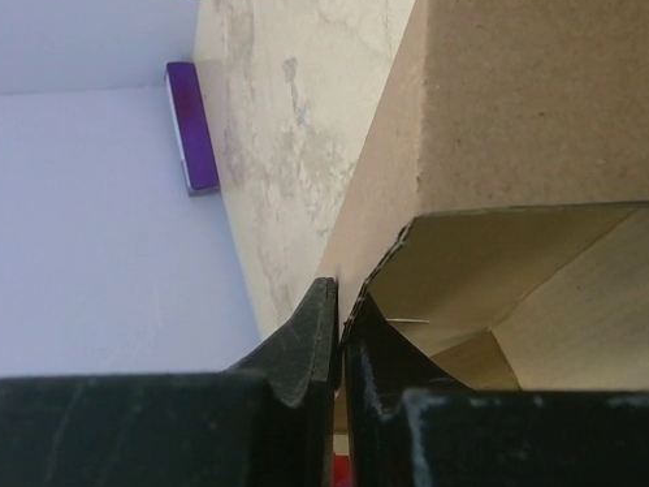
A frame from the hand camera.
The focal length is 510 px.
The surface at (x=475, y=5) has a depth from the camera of 81 millimetres.
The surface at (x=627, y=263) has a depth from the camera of 165 millimetres.
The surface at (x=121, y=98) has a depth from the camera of 772 millimetres.
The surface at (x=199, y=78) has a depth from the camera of 730 millimetres.
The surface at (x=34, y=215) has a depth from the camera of 694 millimetres.
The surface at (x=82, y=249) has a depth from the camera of 701 millimetres.
